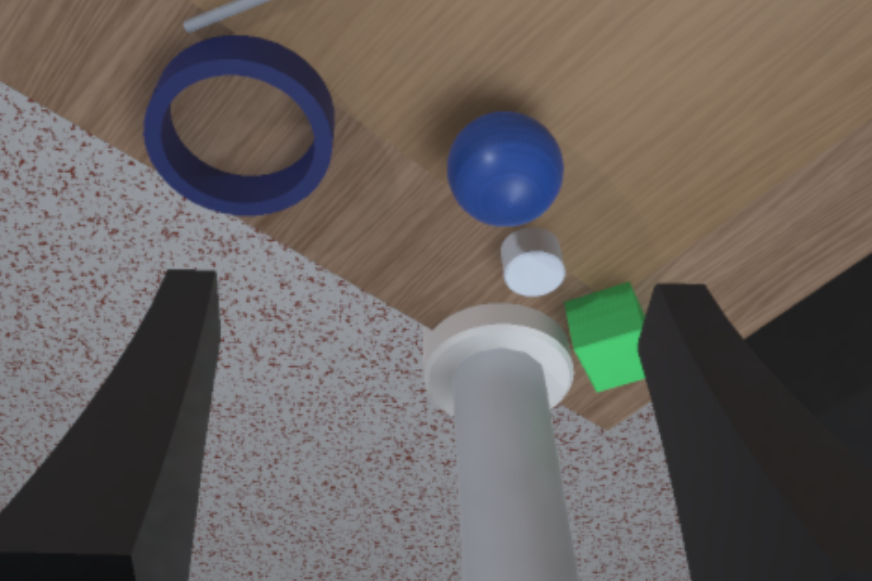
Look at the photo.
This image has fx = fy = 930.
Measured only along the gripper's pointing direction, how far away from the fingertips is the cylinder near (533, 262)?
0.281m in the pointing direction.
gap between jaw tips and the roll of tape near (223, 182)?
It's 0.367m.
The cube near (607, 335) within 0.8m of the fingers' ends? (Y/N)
Y
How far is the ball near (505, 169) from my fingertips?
roughly 0.301m
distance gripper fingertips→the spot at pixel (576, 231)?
Estimated at 0.396m.
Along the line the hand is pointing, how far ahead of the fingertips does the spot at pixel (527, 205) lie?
Roughly 0.248m.
